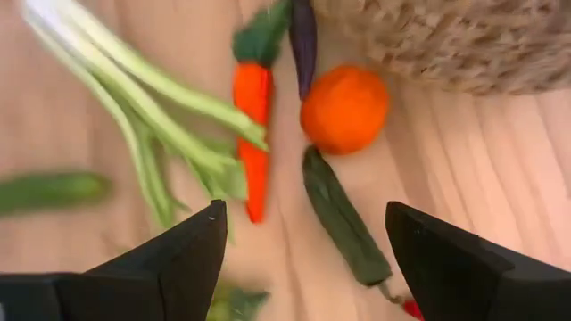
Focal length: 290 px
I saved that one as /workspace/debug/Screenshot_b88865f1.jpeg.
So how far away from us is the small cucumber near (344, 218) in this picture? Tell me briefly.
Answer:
About 26.1 centimeters from the camera.
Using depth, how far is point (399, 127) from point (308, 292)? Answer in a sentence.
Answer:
It's about 18.0 centimeters.
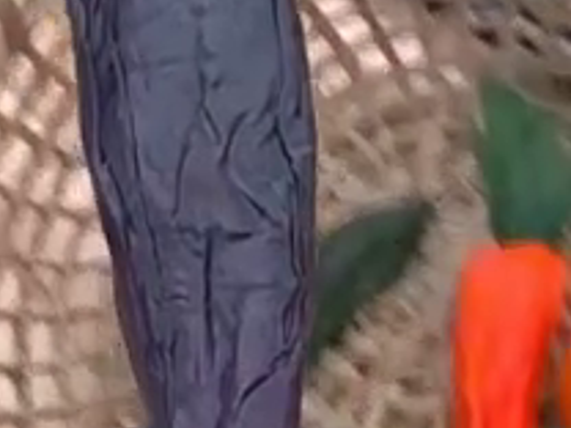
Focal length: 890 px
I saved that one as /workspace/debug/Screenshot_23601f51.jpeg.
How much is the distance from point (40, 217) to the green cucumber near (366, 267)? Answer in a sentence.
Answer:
I'd say 14.1 centimeters.
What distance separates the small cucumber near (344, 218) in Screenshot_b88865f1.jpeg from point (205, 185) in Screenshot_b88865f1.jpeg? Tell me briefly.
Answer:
Just about 13.3 centimeters.
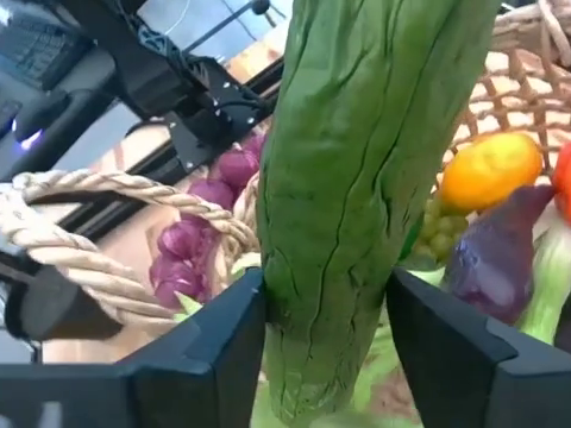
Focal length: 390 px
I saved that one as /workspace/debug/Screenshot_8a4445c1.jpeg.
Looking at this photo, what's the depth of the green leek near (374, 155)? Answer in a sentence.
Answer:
The depth is 7.2 centimeters.
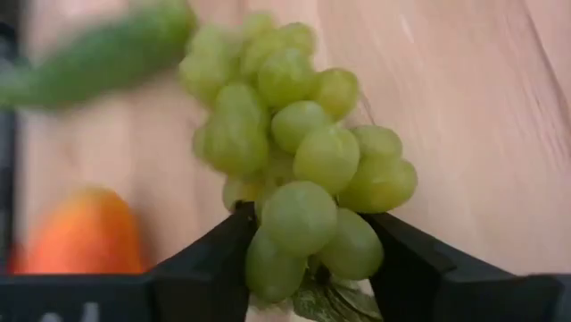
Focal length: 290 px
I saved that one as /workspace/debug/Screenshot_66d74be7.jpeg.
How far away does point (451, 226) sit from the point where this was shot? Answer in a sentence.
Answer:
It's 13.1 centimeters away.
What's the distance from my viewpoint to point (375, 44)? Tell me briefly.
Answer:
15.5 centimeters.
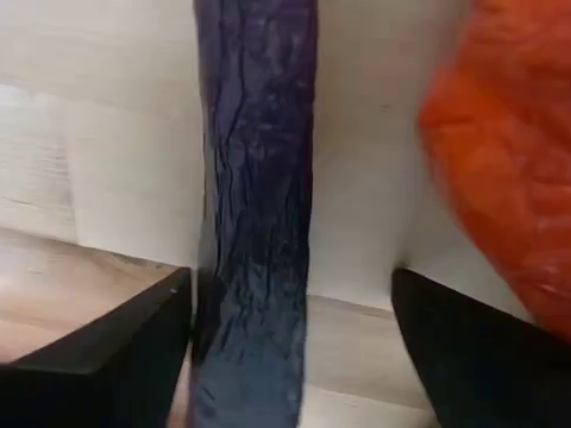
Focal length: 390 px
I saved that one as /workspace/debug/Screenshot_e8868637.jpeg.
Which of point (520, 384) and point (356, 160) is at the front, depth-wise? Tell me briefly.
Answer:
Should be point (520, 384).
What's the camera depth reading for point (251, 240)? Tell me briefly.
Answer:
8.7 centimeters.
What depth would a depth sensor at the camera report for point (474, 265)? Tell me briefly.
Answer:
Approximately 10.8 centimeters.
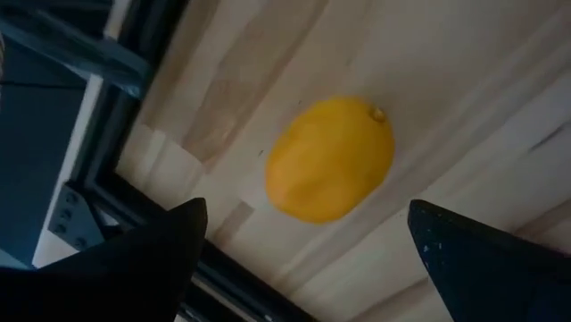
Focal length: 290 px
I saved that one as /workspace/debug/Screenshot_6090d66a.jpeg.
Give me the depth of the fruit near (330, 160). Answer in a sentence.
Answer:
The fruit near (330, 160) sits about 12.6 centimeters away.
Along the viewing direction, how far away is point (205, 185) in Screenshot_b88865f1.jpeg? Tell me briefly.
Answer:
Close to 27.6 centimeters.
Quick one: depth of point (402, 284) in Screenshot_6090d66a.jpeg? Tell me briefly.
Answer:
Estimated at 20.2 centimeters.
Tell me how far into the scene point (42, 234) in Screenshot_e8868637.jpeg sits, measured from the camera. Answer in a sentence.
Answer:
Point (42, 234) in Screenshot_e8868637.jpeg sits about 11.4 centimeters away.
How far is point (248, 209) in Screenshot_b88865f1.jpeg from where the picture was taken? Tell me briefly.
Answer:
Estimated at 27.3 centimeters.
